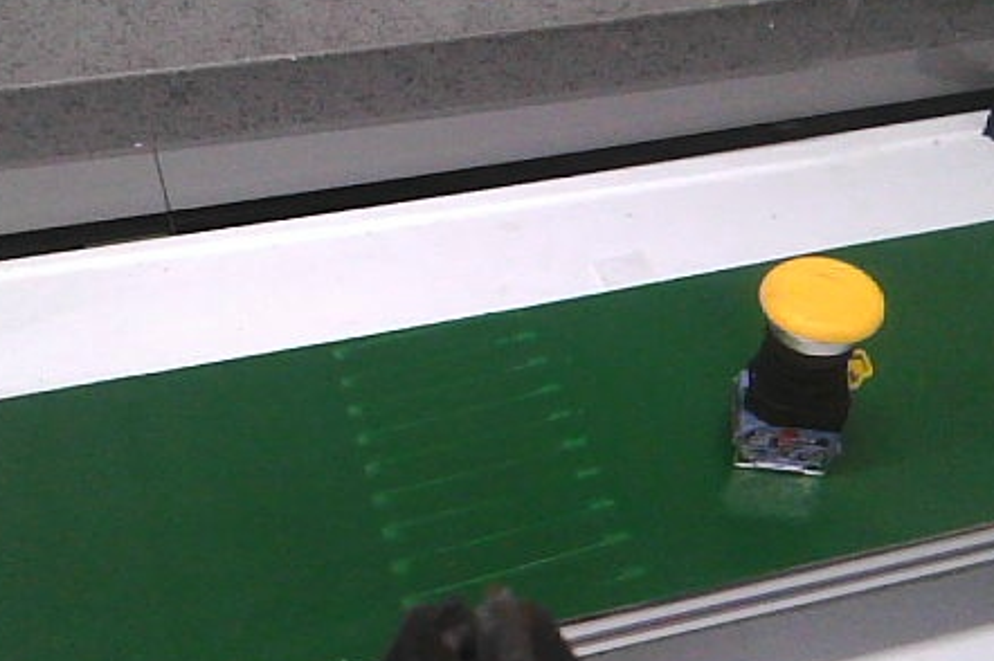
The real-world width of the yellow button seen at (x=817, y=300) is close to 4 cm.
